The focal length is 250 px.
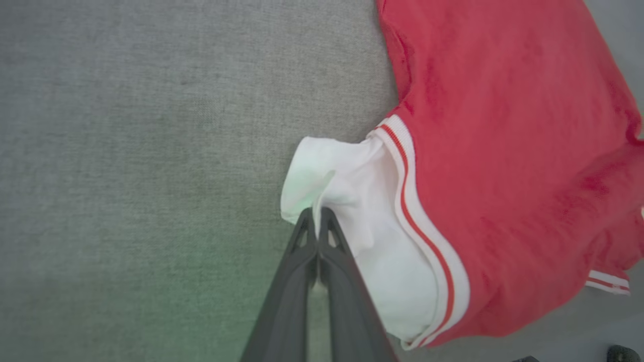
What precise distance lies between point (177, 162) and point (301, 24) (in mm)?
108

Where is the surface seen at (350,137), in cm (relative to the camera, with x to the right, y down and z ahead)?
(1.7, -2.1, 14.2)

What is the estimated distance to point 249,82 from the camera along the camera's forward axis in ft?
0.44

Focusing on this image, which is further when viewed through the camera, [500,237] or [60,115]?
[500,237]

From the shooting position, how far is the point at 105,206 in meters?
0.11

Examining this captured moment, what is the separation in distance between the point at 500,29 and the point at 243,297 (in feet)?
0.87

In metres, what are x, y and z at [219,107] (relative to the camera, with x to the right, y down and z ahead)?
(-0.053, -0.034, 0.127)

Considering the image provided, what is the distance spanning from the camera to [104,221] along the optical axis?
0.11 metres

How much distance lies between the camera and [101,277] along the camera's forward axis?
0.10 m

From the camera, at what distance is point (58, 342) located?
97mm

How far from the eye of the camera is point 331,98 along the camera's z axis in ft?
0.47

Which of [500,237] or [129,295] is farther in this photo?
[500,237]

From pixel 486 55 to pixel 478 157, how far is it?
8.3cm

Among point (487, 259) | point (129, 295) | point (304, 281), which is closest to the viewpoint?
point (304, 281)

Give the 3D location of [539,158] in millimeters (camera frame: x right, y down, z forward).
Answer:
(161, -11, 178)

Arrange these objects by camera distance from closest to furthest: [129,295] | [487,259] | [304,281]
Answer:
1. [304,281]
2. [129,295]
3. [487,259]

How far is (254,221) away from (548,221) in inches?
7.62

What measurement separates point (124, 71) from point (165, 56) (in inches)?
0.83

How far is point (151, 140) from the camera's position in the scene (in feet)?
0.38

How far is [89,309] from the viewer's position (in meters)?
0.10

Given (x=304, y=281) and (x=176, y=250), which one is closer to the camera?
(x=304, y=281)

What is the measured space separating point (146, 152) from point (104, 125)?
23 mm

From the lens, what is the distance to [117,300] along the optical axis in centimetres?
10.4
